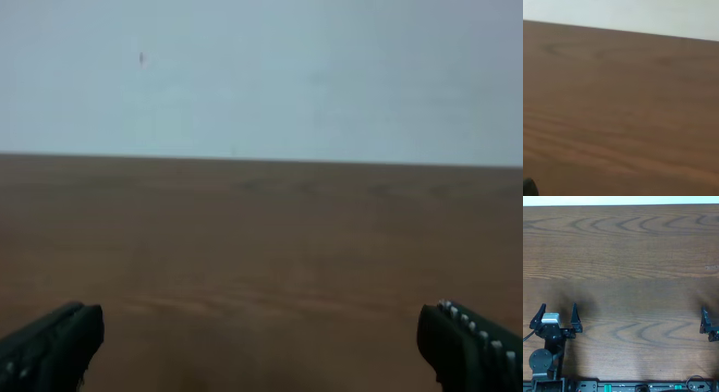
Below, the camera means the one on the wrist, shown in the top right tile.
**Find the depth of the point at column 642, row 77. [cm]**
About 50.4cm

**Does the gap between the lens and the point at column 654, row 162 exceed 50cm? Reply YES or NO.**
NO

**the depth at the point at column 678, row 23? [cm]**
About 61.2cm

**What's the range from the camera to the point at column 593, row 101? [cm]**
About 45.9cm

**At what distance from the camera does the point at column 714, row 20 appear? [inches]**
About 22.9in

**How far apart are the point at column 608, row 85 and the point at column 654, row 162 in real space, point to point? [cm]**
About 17.3cm

